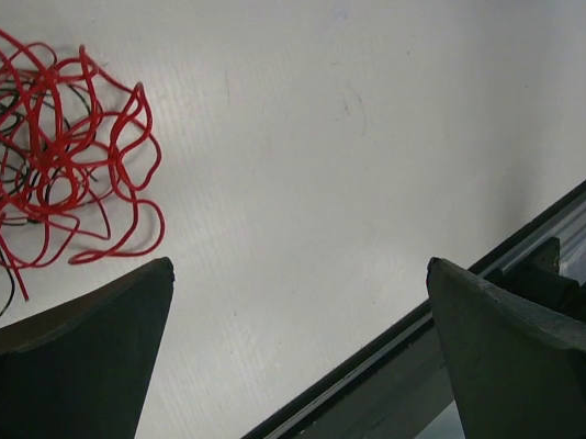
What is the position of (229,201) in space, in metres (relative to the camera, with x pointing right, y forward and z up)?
(-0.045, 0.309, 0.013)

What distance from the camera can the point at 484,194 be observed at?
49.4 cm

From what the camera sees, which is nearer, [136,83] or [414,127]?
[136,83]

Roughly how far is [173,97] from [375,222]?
8.44 inches

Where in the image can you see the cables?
(48,167)

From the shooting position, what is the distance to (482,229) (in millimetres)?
508

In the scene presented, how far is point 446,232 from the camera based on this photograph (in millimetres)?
467

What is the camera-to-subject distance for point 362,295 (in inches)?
16.20

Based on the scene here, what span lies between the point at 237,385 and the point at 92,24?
0.273 m

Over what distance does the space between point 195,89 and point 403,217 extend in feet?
0.778

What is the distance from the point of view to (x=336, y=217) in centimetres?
37.1

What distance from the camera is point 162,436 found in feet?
1.045

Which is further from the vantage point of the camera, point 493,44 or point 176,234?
point 493,44

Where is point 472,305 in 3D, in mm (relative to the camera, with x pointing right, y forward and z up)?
(46, 109, -22)

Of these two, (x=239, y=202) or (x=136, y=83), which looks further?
(x=239, y=202)

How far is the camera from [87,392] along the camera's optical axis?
0.092 m

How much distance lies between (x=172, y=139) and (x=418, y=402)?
1.351 ft

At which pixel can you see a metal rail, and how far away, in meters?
(520, 244), 0.570 meters

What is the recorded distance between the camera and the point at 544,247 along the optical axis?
59.8 centimetres
